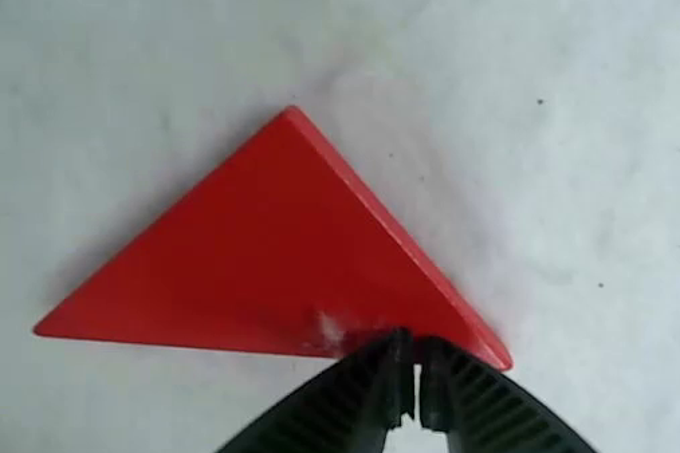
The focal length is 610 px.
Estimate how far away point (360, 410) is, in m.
0.10
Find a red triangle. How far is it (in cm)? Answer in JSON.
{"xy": [270, 257], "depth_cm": 11.5}
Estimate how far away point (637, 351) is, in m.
0.13
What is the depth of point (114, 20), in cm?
10.8
